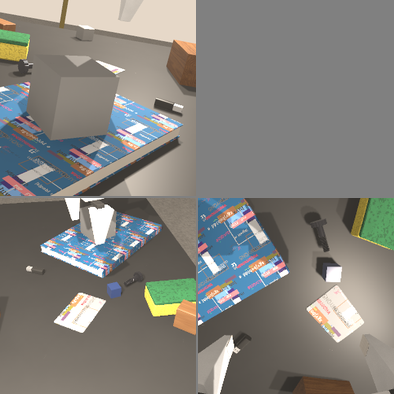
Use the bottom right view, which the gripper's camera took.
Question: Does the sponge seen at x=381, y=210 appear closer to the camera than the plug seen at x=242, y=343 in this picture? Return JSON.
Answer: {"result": true}

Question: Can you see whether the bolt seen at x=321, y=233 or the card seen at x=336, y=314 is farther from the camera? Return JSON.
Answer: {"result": "card"}

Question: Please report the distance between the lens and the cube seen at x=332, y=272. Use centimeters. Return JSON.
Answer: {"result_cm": 21.3}

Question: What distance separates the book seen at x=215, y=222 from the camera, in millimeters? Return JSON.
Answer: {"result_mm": 176}

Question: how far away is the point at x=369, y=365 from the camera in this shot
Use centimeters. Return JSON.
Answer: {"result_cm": 12.4}

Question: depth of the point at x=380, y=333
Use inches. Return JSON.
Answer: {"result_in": 11.4}

